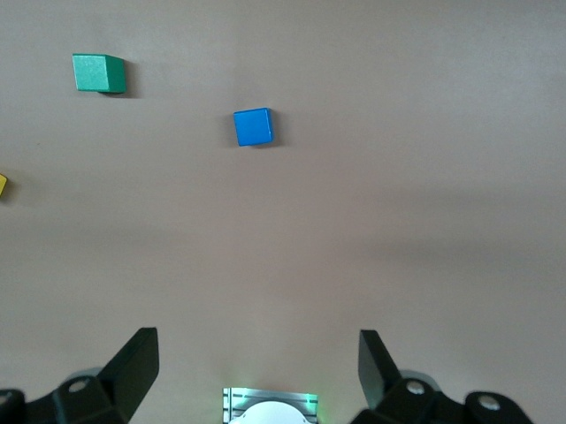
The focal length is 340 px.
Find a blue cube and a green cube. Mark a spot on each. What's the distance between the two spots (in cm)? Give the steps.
Blue cube: at (254, 128), depth ≈ 49.9 cm
Green cube: at (99, 72), depth ≈ 48.0 cm
Difference in the image plane ≈ 23.1 cm
Depth difference = 49.9 - 48.0 = 1.9 cm
Distance = √(difference in the image plane² + depth difference²) = √(23.1² + 1.9²) = 23.2 cm
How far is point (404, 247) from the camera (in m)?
0.59
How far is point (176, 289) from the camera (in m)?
0.64
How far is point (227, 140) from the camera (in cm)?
55.1
